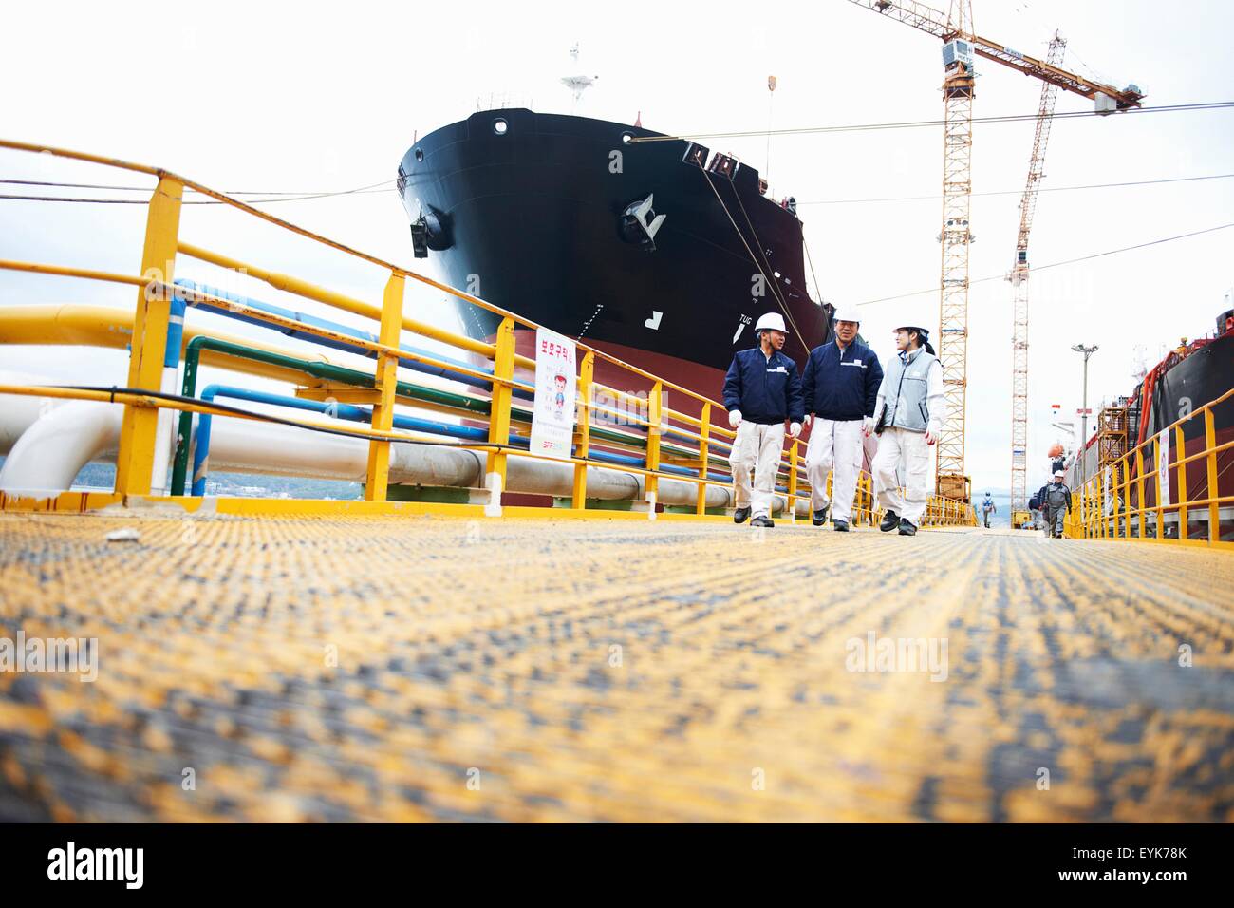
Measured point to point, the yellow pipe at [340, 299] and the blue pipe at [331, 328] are 0.24 m apart.
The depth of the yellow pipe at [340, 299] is 4.98 m.
